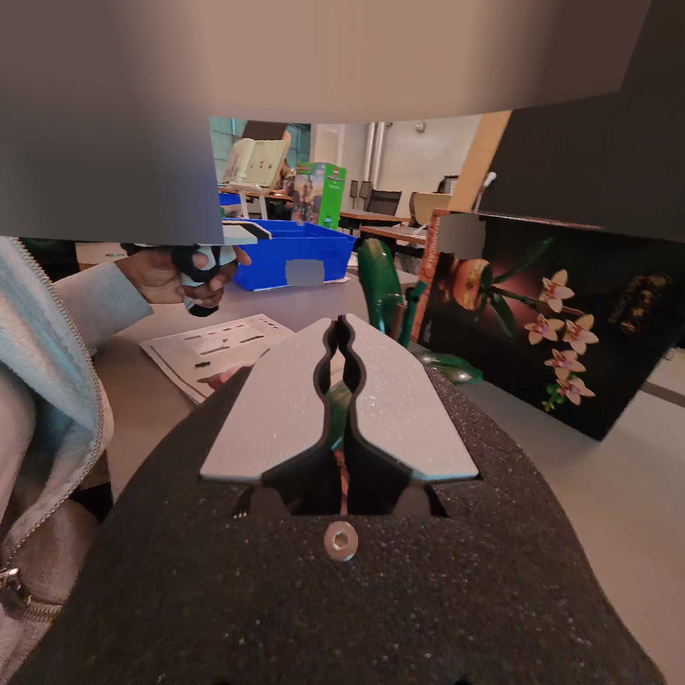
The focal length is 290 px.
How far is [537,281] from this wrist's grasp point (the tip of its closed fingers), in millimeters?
263

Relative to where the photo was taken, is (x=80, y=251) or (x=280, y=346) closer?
(x=280, y=346)

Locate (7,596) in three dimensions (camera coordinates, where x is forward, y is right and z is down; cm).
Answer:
(14.1, -16.5, 12.5)

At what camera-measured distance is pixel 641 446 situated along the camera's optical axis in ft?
0.951

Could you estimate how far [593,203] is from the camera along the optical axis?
347 millimetres

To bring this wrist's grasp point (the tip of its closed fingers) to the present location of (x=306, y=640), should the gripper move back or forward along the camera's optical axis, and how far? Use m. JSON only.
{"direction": "back", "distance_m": 0.104}

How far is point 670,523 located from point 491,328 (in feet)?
0.699

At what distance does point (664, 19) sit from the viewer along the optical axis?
1.012 ft

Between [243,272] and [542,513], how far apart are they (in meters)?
0.555

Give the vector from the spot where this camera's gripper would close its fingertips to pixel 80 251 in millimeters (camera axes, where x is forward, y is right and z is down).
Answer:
(483, -570, -187)

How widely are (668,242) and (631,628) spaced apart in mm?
263

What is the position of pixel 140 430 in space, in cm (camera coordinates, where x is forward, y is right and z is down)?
(23.6, -16.6, 7.3)

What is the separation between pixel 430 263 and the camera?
399mm

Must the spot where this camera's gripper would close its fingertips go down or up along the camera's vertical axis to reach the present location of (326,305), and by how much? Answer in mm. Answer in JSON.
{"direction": "up", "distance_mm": 61}

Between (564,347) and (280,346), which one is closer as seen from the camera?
(280,346)

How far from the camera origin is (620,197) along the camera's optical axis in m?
0.329

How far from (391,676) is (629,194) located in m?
0.477

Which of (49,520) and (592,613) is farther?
(49,520)

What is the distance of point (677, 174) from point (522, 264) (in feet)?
0.595

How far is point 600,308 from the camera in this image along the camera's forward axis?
26.5 cm

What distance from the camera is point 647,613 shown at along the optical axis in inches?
6.43

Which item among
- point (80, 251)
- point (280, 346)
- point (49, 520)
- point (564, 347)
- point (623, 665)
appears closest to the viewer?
point (623, 665)

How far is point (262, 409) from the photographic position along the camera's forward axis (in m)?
0.079

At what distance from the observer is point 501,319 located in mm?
337

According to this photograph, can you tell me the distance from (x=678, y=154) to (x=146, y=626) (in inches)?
20.25

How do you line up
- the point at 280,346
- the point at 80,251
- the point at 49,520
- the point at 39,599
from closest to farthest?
1. the point at 280,346
2. the point at 39,599
3. the point at 49,520
4. the point at 80,251

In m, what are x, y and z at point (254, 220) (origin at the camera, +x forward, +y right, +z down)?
(0.707, -0.216, -0.300)
